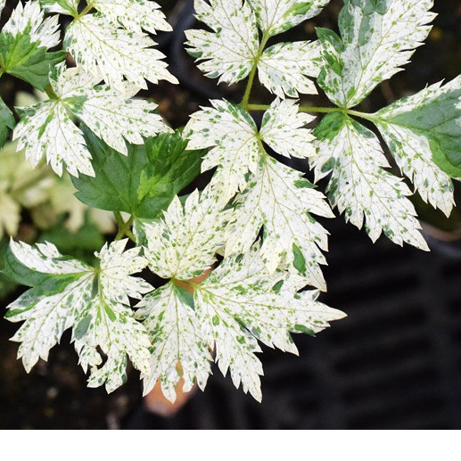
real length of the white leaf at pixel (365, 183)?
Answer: 3.6 cm
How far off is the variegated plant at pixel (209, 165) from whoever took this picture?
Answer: 23.4 cm
